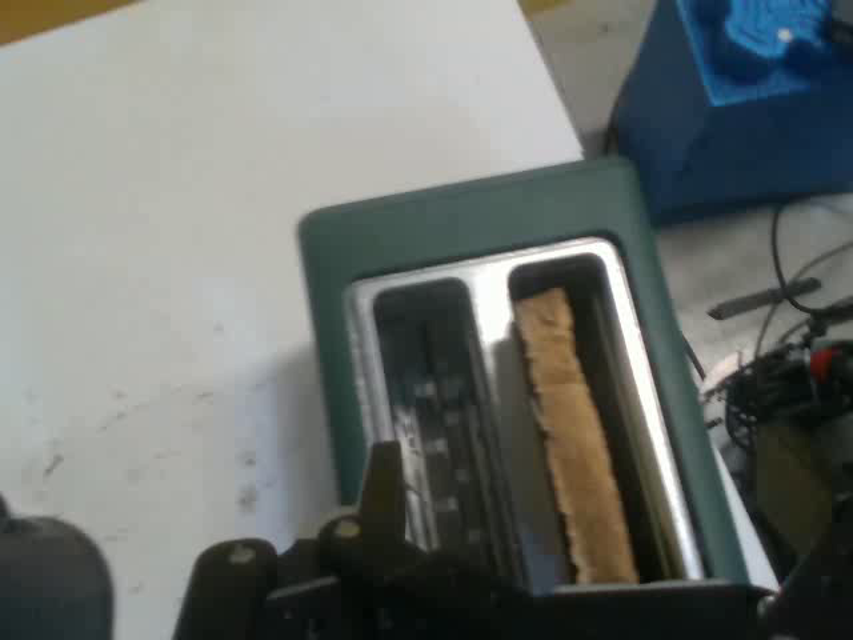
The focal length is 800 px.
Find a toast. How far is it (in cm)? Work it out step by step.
Location: (572, 442)
Endpoints: (545, 448), (604, 433)
Apparent span = sqrt((604 - 545)**2 + (448 - 433)**2) = 61 px
Actual span ~ 1.6 cm
Distance from the camera = focal length * actual span / apparent span = 800 * 1.6 / 61 = 21.0 cm
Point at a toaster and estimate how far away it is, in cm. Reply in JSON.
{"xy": [401, 240], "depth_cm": 28.6}
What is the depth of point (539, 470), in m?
0.265
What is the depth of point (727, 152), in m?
0.856
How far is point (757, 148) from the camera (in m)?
0.860
